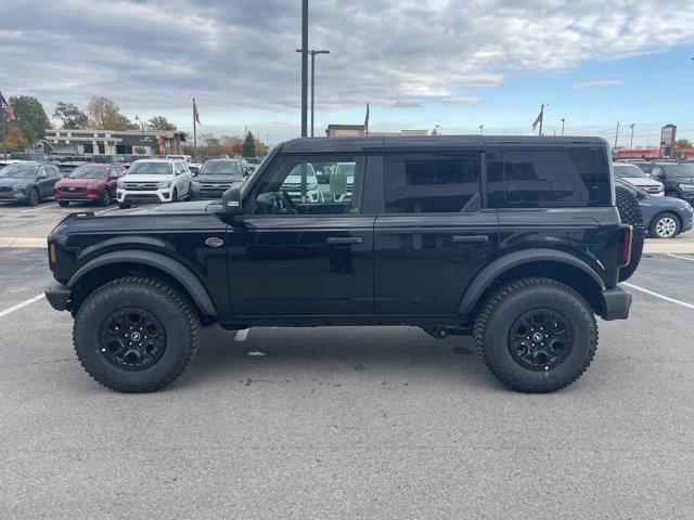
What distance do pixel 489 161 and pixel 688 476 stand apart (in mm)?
2391

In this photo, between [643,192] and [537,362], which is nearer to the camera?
[537,362]

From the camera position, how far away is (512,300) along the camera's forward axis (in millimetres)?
4082

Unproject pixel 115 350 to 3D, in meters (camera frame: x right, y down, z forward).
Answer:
(-1.77, 0.69, 4.12)

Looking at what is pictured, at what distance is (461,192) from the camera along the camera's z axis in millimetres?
4121

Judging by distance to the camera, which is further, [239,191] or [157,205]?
[157,205]

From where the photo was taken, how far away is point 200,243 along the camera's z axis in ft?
13.3

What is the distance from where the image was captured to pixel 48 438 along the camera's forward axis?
342cm

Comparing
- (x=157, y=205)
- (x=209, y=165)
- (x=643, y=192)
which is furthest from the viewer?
(x=209, y=165)

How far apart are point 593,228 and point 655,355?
1776 mm

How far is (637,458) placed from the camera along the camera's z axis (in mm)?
3207

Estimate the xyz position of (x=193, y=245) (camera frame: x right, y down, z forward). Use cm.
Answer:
(-116, -11, 407)

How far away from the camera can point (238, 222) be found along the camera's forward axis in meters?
4.06

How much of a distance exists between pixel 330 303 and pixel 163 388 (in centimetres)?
145

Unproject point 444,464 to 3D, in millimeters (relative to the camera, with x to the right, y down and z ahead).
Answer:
(567, 1194, 3146)

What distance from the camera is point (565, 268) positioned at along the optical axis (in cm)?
418

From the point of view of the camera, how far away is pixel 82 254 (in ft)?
13.4

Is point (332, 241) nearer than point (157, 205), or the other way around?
point (332, 241)

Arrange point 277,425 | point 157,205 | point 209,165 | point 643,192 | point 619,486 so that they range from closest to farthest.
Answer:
point 619,486 < point 277,425 < point 157,205 < point 643,192 < point 209,165

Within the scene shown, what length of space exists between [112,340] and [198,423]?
1.02 meters

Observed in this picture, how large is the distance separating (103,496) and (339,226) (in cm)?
228

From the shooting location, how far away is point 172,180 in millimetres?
17766

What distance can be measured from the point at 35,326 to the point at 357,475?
4330 mm
